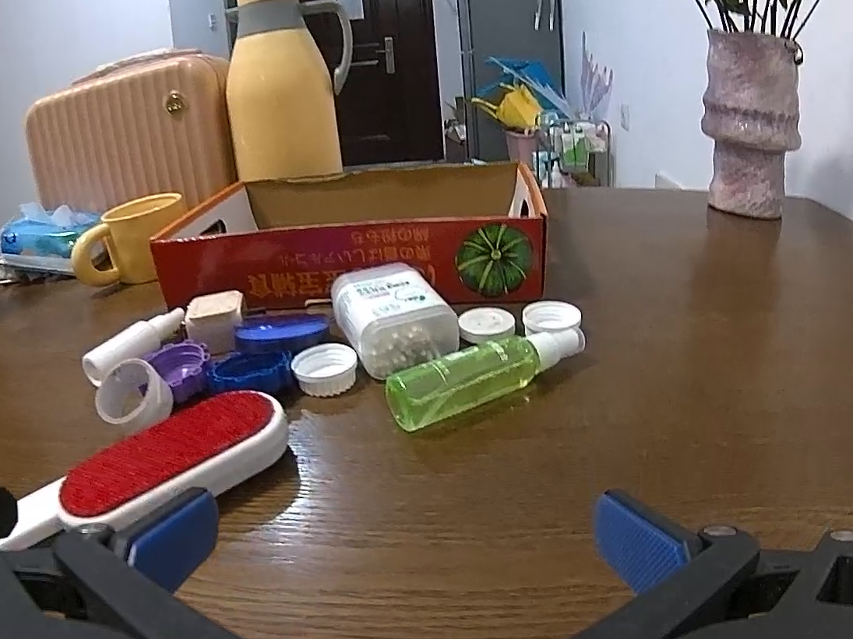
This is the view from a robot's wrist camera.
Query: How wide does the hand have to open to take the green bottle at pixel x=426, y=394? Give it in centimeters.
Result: 3.2 cm
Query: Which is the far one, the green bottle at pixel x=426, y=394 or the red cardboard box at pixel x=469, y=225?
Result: the red cardboard box
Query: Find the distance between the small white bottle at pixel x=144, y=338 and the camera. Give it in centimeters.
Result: 40.9 cm
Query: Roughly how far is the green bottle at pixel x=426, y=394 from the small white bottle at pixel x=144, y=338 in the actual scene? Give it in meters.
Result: 0.236 m
